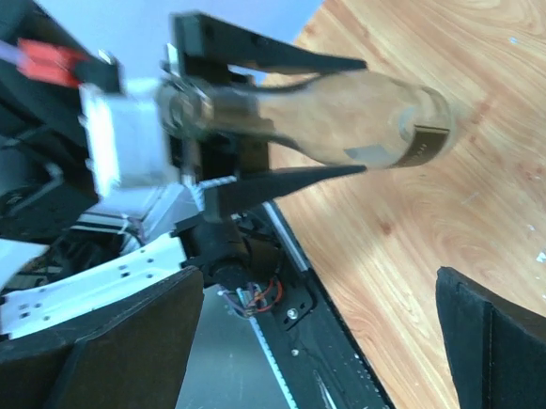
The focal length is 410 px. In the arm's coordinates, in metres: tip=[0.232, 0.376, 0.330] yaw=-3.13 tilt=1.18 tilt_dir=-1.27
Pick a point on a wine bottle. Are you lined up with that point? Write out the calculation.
Wine bottle: at (356, 117)
Spot straight below the gripper: (506, 302)
Gap right in the image ≈ -0.044 m
Gap up in the image ≈ 0.120 m
Image right, in the arm's axes = (cos(yaw), sin(yaw)) = (cos(-3.13), sin(-3.13)) = (-1.000, -0.012)
Image up, in the arm's axes = (-sin(yaw), cos(yaw)) = (0.012, -1.000)
Move = gap right × image right + gap up × image up = -0.044 × (-1.000, -0.012) + 0.120 × (0.012, -1.000) = (0.045, -0.119) m
New position = tip + move = (0.232, 0.376) + (0.045, -0.119) = (0.277, 0.257) m
Length of the move = √(0.045² + (-0.119)²) = 0.127 m
Lined up (within 0.02 m)? 0.127 ≥ 0.02, so no
